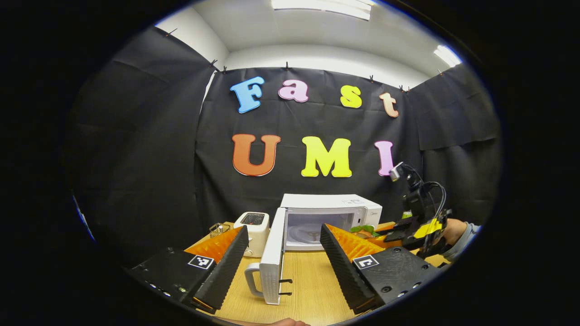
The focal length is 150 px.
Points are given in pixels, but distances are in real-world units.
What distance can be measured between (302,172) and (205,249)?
2.693 feet

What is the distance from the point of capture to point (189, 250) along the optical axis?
0.240ft

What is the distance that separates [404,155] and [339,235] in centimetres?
114.7

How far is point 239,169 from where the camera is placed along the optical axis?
85.2 centimetres

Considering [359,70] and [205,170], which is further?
[359,70]

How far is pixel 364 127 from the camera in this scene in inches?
36.04

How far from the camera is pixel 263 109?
91.5 centimetres

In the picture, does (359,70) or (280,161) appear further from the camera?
(359,70)

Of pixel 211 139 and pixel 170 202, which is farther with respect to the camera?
pixel 211 139

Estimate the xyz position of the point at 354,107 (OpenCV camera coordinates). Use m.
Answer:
(0.495, -0.490, 0.934)

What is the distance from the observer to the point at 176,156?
0.65 meters

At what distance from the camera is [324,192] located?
0.88 m

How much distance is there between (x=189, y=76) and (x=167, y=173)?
2.397 ft

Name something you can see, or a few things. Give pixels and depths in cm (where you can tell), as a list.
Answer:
- white microwave (333, 203): 53.0 cm
- small wire basket (219, 229)
- white toaster (253, 231): 43.6 cm

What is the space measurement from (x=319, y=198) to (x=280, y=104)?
743 mm

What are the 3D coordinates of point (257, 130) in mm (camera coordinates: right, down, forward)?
(-202, -258, 898)

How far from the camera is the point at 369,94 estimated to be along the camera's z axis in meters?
0.93

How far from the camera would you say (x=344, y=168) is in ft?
2.92
